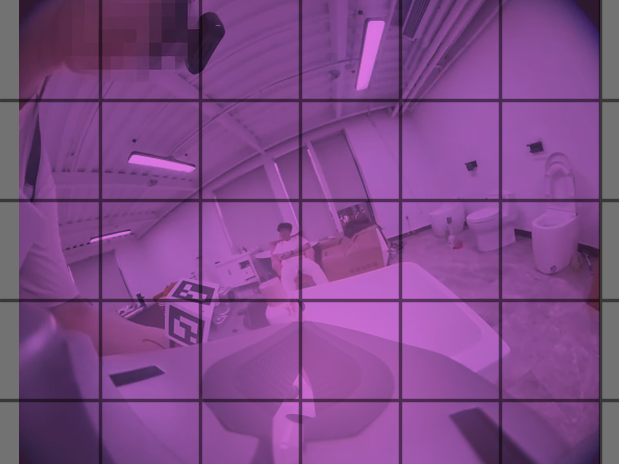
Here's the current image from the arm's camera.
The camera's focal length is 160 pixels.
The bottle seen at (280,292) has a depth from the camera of 0.21 m.
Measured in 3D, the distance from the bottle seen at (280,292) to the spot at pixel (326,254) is 1.93 m.
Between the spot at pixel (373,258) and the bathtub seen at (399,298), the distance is 1.11 m.
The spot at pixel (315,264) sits 1.78 m from the camera.
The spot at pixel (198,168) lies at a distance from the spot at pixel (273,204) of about 1.78 m.
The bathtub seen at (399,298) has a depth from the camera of 0.70 m.
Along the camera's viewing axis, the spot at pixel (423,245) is 2.24 m out.
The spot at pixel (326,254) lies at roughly 2.11 m from the camera.
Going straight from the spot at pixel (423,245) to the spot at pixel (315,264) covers 1.86 m.
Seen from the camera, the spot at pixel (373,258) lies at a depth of 1.77 m.
